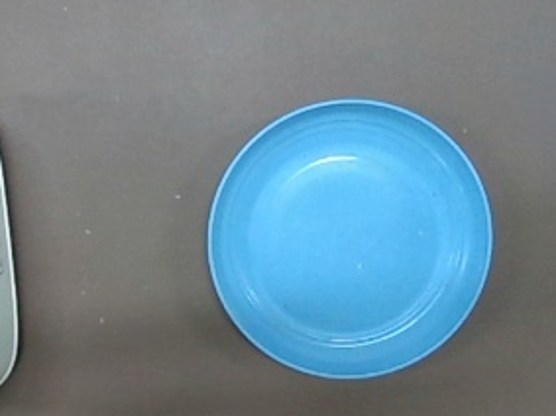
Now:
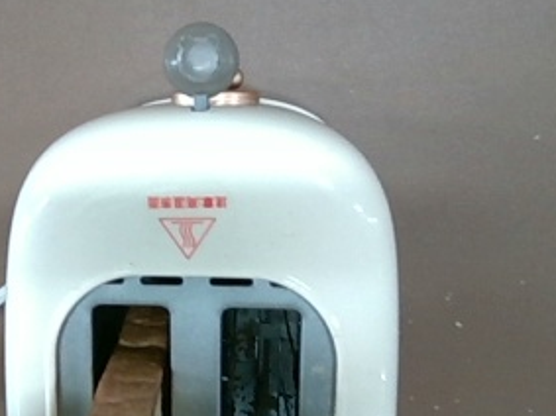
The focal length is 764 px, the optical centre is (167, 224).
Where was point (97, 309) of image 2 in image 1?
out of view
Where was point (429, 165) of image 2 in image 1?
[52, 124]
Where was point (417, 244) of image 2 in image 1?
[52, 179]
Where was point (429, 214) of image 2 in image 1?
[57, 158]
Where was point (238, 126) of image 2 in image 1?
out of view
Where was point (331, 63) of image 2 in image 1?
out of view
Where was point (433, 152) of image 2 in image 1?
[53, 115]
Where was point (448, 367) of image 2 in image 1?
[86, 263]
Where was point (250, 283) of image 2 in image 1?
out of view
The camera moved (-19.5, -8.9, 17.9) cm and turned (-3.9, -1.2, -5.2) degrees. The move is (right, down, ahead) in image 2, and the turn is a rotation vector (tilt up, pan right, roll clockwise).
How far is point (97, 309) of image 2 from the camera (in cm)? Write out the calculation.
In image 1: out of view, so can't triangulate
Depth by eye ≈ 25.0 cm
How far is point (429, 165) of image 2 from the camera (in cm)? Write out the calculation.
In image 1: (52, 124)
Lens distortion: small
Without the rotation = (52, 124) rotated by (3.9, 1.2, 5.2) degrees = (79, 62)
Shift in x = 79 − 429 = -350 px
Pixels from centre = 79 − 167 = -88 px
Depth = (focal length × move right − pixels from centre × move ahead) ÷ shift = (764 × (-19.5) − (-88) × 17.9) ÷ (-350) = (-14898 − (-1575.2)) ÷ (-350) = -13322.8 ÷ (-350) = 38.1 cm
